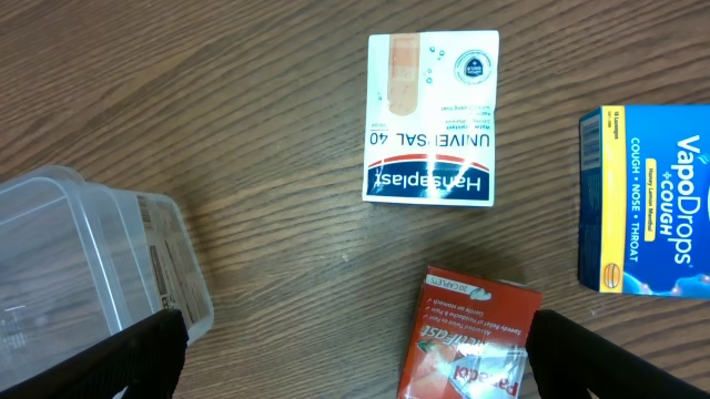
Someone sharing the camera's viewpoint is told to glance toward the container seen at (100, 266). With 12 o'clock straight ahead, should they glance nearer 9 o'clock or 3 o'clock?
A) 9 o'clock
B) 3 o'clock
A
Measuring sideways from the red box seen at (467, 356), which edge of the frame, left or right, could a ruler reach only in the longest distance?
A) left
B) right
A
